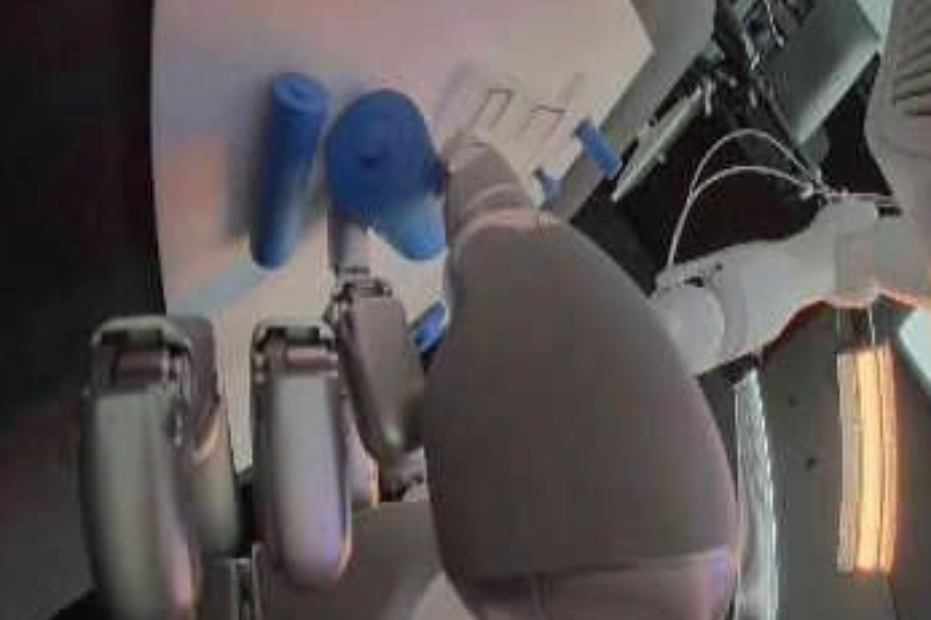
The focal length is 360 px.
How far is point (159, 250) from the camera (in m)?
0.09
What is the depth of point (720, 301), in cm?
33.6
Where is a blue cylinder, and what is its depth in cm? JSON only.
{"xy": [293, 162], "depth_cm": 8.3}
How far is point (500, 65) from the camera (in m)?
0.15
